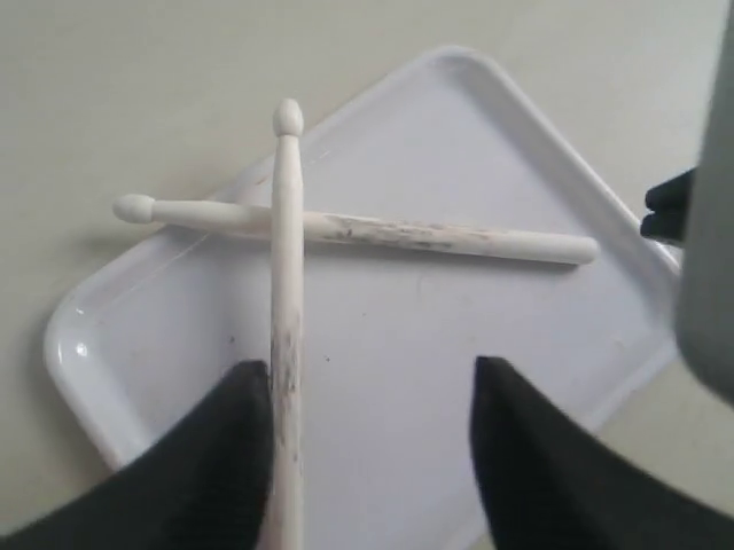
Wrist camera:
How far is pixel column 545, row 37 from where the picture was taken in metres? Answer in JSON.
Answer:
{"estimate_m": 0.320}
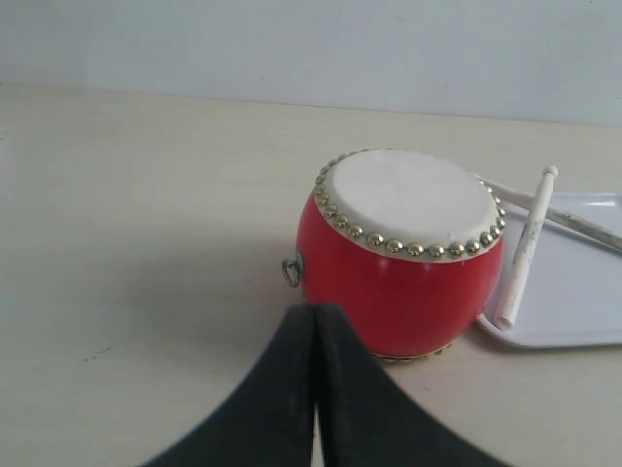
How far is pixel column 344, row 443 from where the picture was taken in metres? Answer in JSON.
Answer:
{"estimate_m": 0.064}
